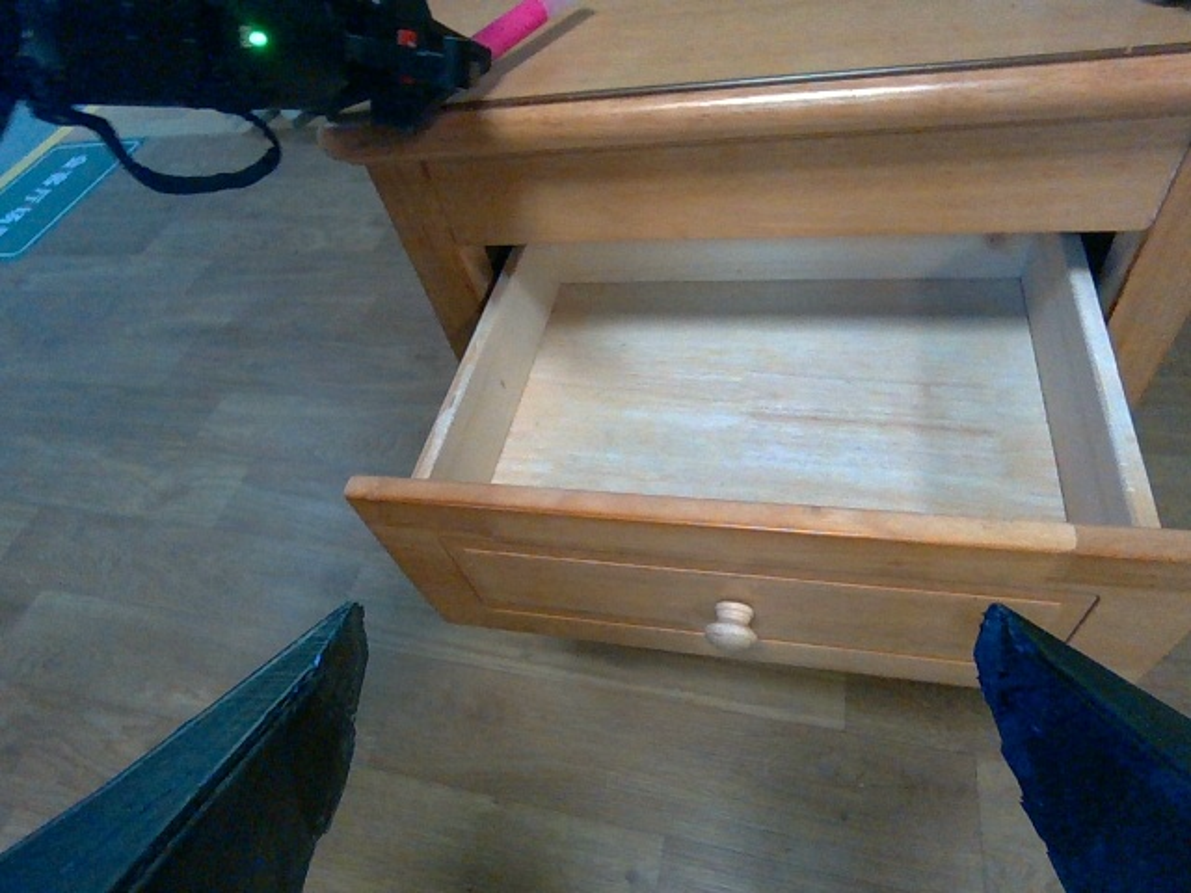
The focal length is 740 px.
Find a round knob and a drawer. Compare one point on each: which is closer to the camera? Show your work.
Round knob: pixel (730, 633), depth: about 34.6 cm
Drawer: pixel (804, 451), depth: about 45.0 cm
Depths: 34.6 < 45.0
Closer to the camera: round knob
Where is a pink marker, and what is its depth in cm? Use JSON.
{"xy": [497, 28], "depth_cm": 40.7}
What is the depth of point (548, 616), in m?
0.423
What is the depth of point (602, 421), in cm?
49.2
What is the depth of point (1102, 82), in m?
0.307
